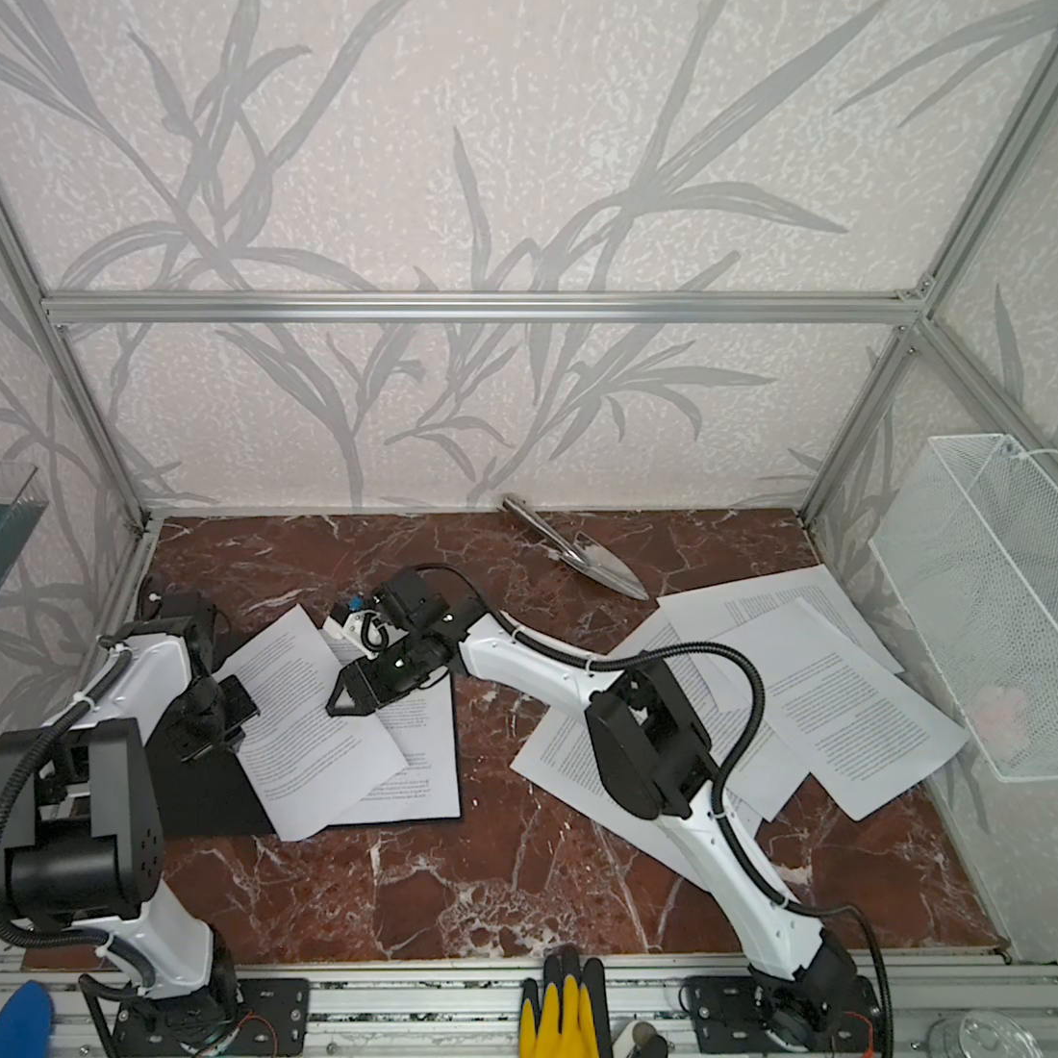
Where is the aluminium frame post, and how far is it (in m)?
(134, 511), 1.233 m
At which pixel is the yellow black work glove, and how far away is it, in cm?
(566, 1049), 71.9 cm
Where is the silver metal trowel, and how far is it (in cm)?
(582, 553), 117.2 cm
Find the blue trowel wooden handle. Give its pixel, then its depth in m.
(17, 1046), 0.741 m
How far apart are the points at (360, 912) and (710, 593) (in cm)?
72.5
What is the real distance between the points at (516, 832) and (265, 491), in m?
0.72
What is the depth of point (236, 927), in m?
0.82
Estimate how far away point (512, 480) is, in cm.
123.5
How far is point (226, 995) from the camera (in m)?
0.68
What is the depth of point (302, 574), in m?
1.16
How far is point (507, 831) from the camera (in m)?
0.89
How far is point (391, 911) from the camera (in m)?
0.83
